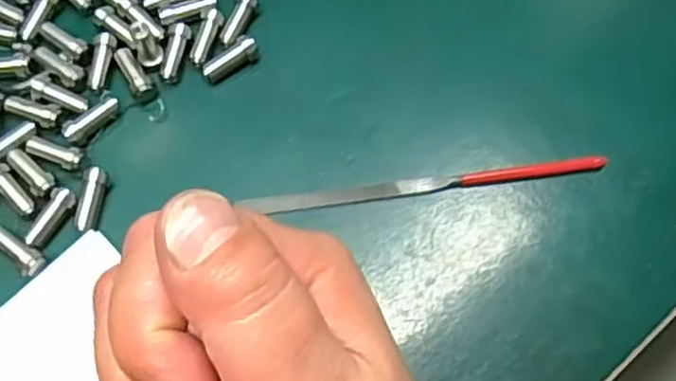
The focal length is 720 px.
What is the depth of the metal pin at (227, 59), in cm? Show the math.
Endpoints: (206, 80), (256, 42)
Physical span: about 2.9 cm
Apparent span = sqrt((256 - 206)^2 + (80 - 42)^2) = 63 px
Depth = focal length * physical span / apparent span = 720 * 2.9 / 63 = 33.1 cm
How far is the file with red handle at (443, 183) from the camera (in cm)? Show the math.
Endpoints: (246, 208), (607, 162)
Physical span: about 15.6 cm
Apparent span = sqrt((607 - 246)^2 + (208 - 162)^2) = 364 px
Depth = focal length * physical span / apparent span = 720 * 15.6 / 364 = 30.9 cm
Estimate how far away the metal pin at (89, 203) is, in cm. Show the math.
Endpoints: (98, 166), (84, 232)
Physical span: about 2.9 cm
Apparent span = sqrt((98 - 84)^2 + (232 - 166)^2) = 67 px
Depth = focal length * physical span / apparent span = 720 * 2.9 / 67 = 31.2 cm
